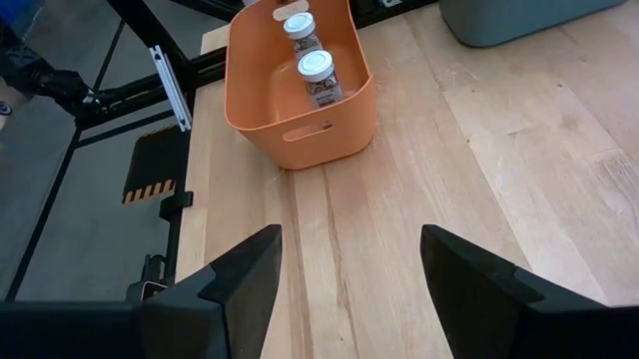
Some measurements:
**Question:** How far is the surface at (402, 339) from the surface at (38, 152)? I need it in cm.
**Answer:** Just about 303.0 centimeters.

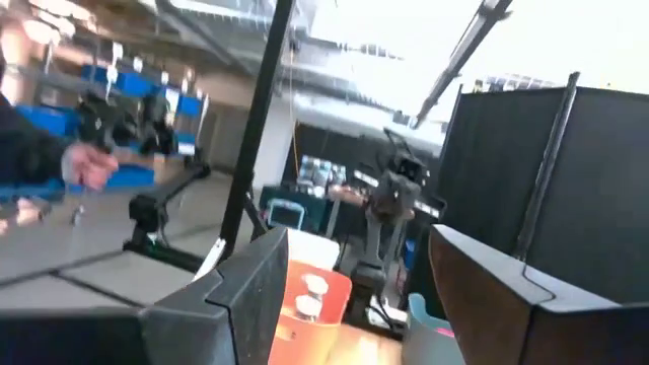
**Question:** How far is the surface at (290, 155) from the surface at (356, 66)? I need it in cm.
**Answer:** Just about 166.9 centimeters.

